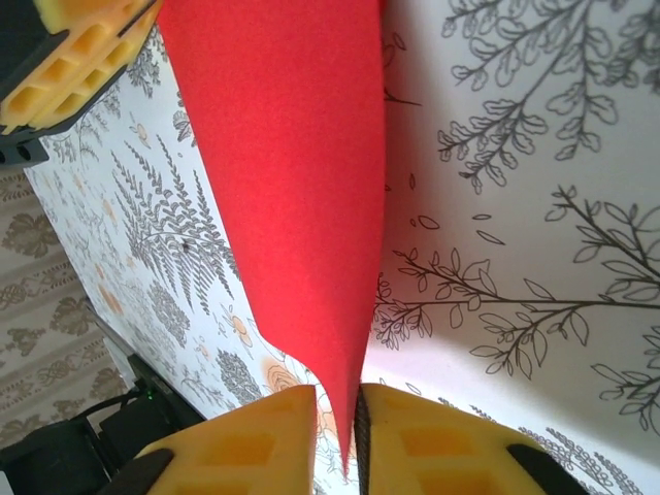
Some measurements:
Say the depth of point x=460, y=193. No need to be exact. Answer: About 3 in.
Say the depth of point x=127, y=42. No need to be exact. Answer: About 5 in.
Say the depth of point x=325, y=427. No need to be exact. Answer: About 7 in.
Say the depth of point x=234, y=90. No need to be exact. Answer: About 4 in.
